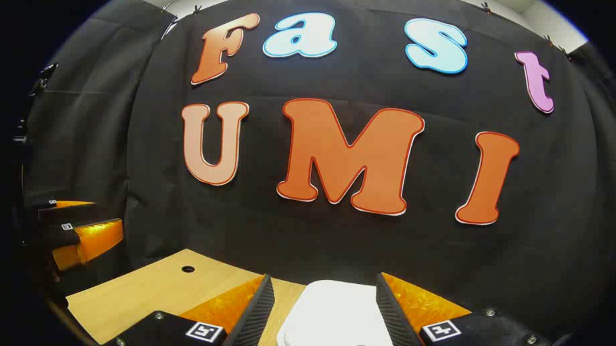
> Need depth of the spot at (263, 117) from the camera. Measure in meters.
0.546 m.
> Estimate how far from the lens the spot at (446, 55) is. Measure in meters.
0.389 m.
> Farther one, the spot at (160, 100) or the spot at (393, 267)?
The spot at (160, 100).
